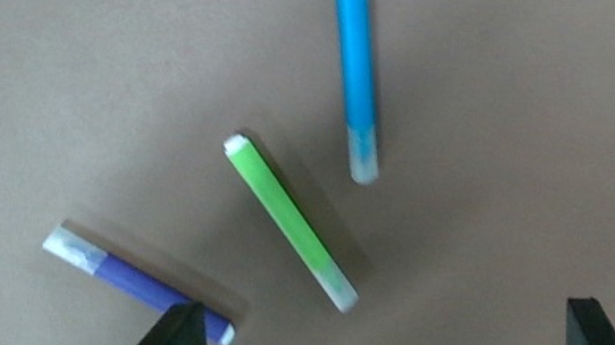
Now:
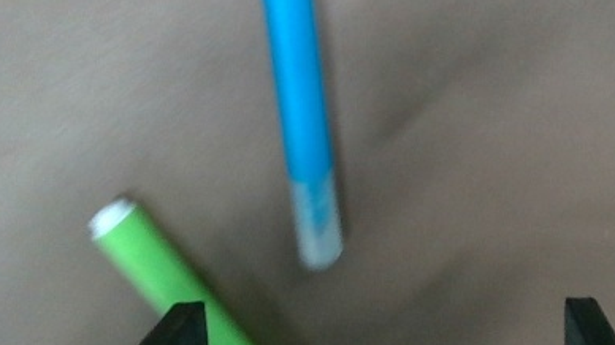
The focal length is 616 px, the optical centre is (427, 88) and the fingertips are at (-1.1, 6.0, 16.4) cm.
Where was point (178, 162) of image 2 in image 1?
[274, 104]
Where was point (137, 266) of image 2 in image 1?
[248, 178]
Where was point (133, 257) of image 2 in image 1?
[246, 171]
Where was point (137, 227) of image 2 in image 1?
[250, 150]
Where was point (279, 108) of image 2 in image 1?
[344, 83]
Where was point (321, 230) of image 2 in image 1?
[365, 160]
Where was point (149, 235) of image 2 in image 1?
[255, 157]
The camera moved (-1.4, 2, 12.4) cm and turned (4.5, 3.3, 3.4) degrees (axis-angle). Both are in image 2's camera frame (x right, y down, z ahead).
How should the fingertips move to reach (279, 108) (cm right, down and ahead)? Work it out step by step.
Same point in image 1: (344, 83)
Lens distortion: small
With the camera's turn undone = (344, 83) rotated by (-4.5, -3.3, -3.4) degrees = (309, 138)
Shift in x = 309 − 279 = 30 px
Pixels from centre = 309 − 427 = -118 px
Depth = (focal length × move right − pixels from centre × move ahead) / shift = (616 × (-1.4) − (-118) × 12.4) / 30 = (-862.4 − (-1463.2)) / 30 = 600.8 / 30 = 20.0 cm
Right of the camera = (x − centre x) × depth / focal length = (279 − 427) × 20.0 / 616 = -4.8 cm
Down from the camera = (y − centre y) × depth / focal length = (108 − 88) × 20.0 / 616 = 0.6 cm
Offset = (right, down, depth) − fingertips = (-4.8, 0.6, 20.0) − (-1.1, 6.0, 16.4) = (-3.7, -5.4, 3.6) cm
Is that point where the fingertips would close? no
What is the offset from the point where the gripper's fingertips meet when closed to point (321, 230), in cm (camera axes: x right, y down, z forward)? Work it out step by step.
Same point in image 1: (365, 160)
Lens distortion: small
With the camera's turn undone = (365, 160) rotated by (-4.5, -3.3, -3.4) degrees = (334, 215)
Shift in y = 215 − 230 = -15 px
Pixels from centre = 215 − 88 = 127 px
Depth = (focal length × move down − pixels from centre × move ahead) / shift = (616 × 2 − 127 × 12.4) / (-15) = (1232 − 1574.8) / (-15) = -342.8 / (-15) = 22.9 cm
Right of the camera = (x − centre x) × depth / focal length = (321 − 427) × 22.9 / 616 = -3.9 cm
Down from the camera = (y − centre y) × depth / focal length = (230 − 88) × 22.9 / 616 = 5.3 cm
Offset = (right, down, depth) − fingertips = (-3.9, 5.3, 22.9) − (-1.1, 6.0, 16.4) = (-2.8, -0.7, 6.5) cm
Is that point where the fingertips would close? no
